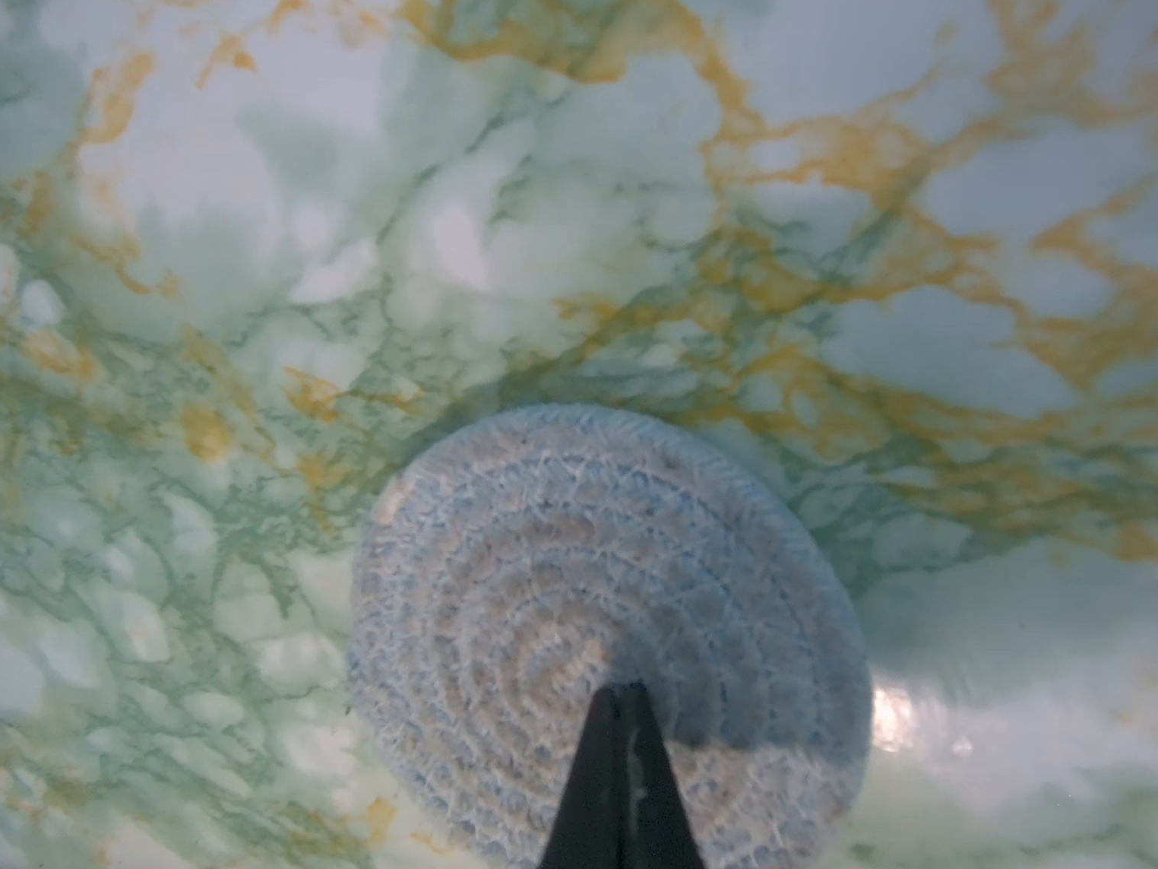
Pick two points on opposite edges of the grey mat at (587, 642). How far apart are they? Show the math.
True span: about 10.1 cm
Endpoints: (354, 621), (868, 668)
Apparent span = sqrt((868 - 354)^2 + (668 - 621)^2) = 516 px
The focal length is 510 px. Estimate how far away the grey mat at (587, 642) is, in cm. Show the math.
Distance from the camera = focal length * true span / apparent span = 510 * 10.1 / 516 = 10.0 cm
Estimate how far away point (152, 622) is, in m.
0.141
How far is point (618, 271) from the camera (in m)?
0.084
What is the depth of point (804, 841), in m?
0.088
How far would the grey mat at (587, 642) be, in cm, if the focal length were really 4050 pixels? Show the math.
Distance from the camera = focal length * true span / apparent span = 4050 * 10.1 / 516 = 79.3 cm
